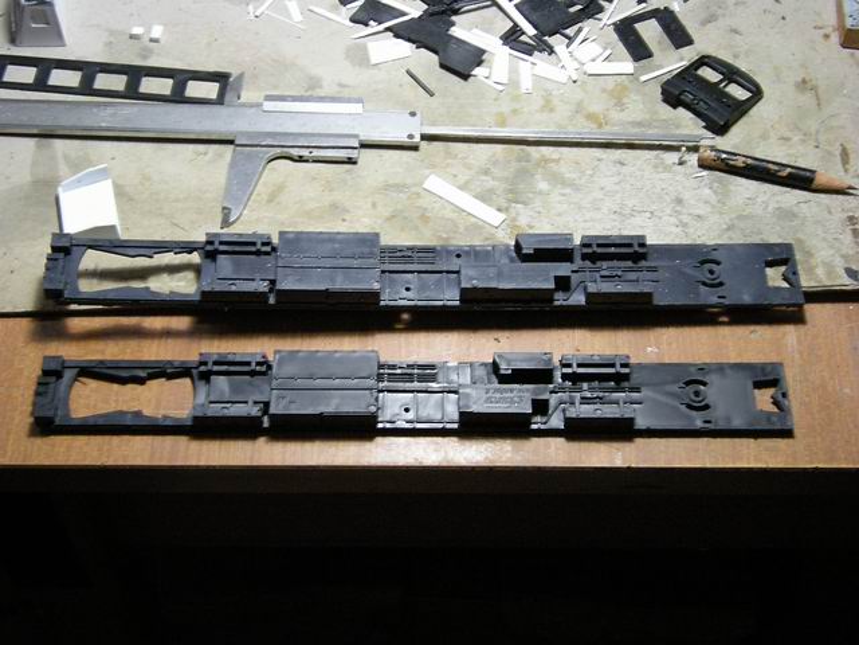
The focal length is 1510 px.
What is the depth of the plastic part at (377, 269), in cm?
56.0
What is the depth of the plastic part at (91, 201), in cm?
57.5
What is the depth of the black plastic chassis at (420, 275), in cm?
56.0
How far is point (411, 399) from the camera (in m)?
0.538
